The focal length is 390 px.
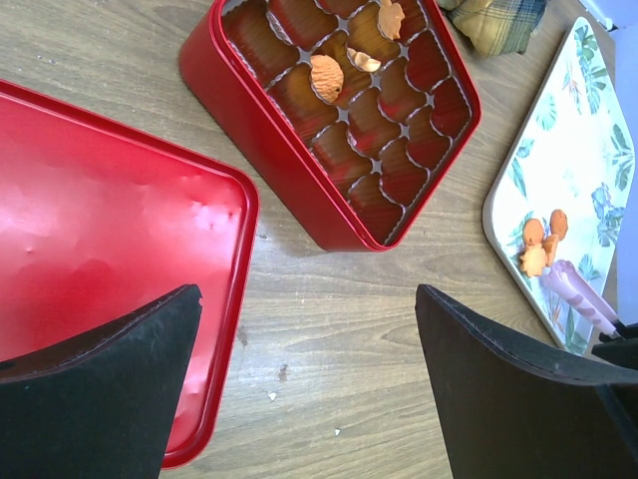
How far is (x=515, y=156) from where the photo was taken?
473mm

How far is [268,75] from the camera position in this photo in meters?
0.257

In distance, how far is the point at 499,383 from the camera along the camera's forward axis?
7.9 centimetres

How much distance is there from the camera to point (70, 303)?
207 millimetres

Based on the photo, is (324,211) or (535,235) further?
(535,235)

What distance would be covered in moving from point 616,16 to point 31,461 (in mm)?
1011

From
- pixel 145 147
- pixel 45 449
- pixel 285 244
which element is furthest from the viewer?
pixel 285 244

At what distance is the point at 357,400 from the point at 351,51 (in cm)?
27.0

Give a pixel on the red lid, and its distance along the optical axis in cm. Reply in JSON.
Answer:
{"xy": [101, 230], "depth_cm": 21.6}

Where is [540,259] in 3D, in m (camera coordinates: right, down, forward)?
(0.268, 0.019, 0.473)

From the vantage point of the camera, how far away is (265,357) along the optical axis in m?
0.274

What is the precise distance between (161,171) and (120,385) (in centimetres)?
17.0

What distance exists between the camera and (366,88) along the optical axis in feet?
0.910

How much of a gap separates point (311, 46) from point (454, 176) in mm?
216

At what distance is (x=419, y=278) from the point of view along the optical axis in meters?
0.373

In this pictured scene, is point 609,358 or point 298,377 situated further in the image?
point 609,358

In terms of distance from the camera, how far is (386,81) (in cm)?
30.1

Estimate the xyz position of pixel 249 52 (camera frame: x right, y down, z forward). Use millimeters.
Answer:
(-48, -127, 256)
